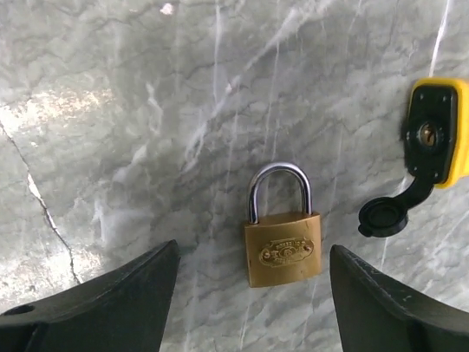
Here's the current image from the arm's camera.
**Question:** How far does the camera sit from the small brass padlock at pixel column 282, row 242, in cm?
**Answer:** It's roughly 15.7 centimeters from the lens.

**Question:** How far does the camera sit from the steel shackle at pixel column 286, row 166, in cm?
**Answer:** It's roughly 15.6 centimeters from the lens.

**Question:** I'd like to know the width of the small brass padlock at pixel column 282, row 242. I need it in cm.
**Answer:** It measures about 3.6 centimeters.

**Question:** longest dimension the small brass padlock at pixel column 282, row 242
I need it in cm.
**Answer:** I make the small brass padlock at pixel column 282, row 242 about 5.7 centimeters.

